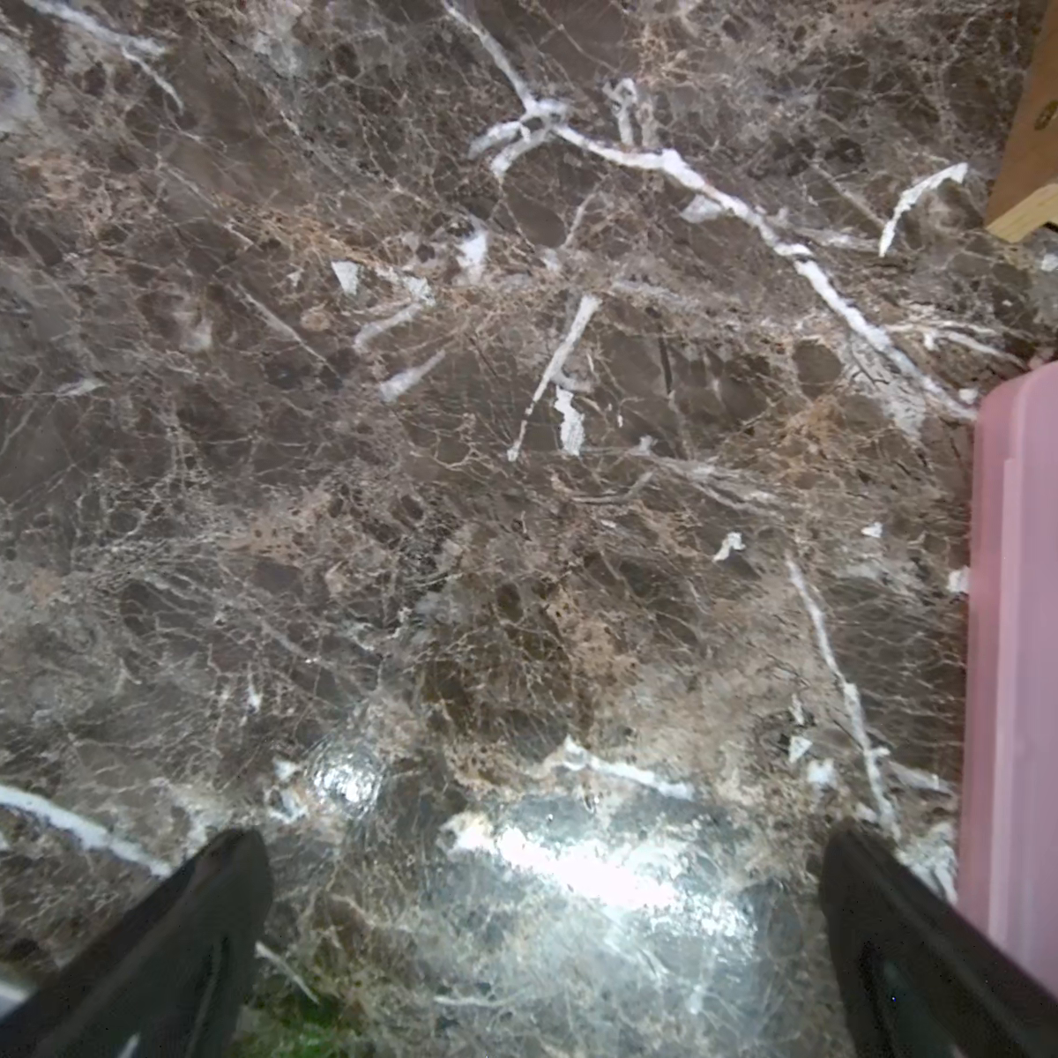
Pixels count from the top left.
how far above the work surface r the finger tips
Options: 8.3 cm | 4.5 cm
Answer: 8.3 cm
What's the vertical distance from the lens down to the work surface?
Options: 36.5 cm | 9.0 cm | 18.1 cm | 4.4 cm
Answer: 18.1 cm
